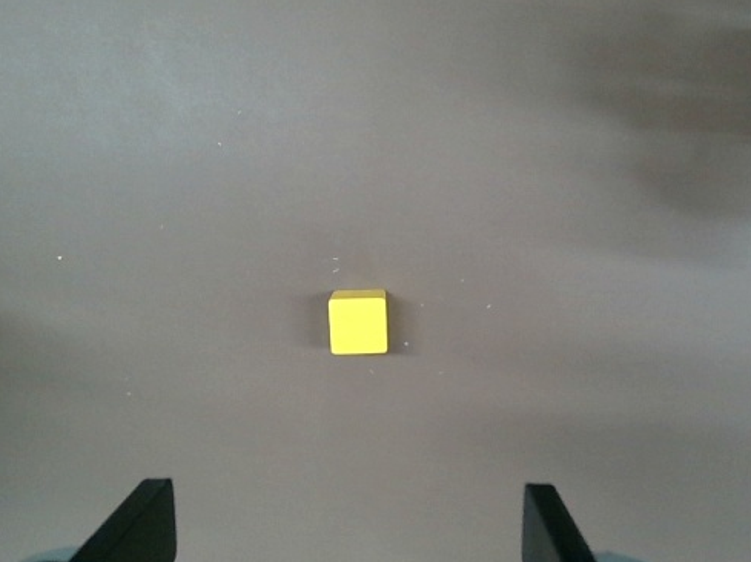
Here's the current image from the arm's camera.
approach-axis distance from the fingertips to the yellow block: 352 millimetres
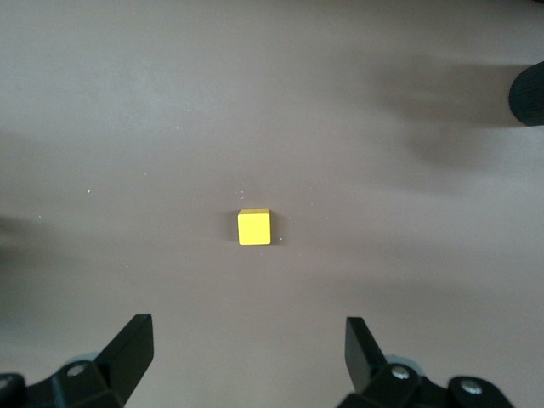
approach-axis distance from the fingertips to the yellow block: 352 millimetres
